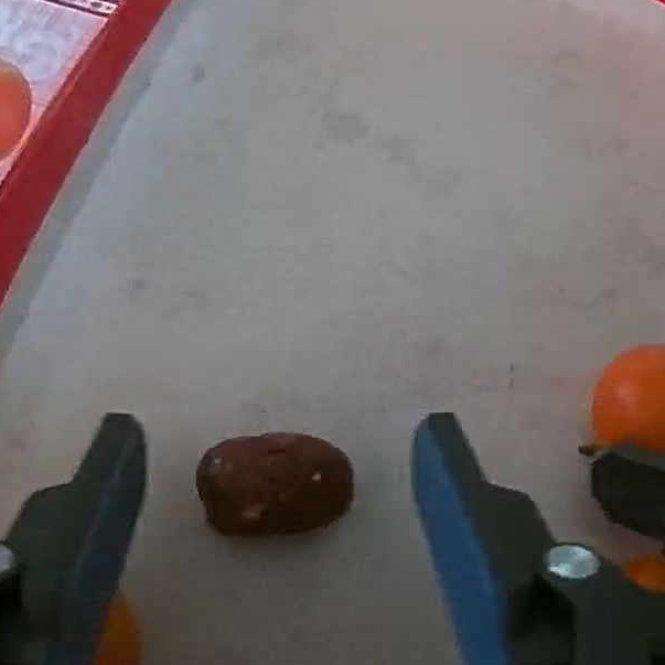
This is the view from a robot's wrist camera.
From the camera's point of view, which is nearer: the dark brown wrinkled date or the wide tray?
the dark brown wrinkled date
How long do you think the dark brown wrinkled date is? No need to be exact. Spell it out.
thirty millimetres
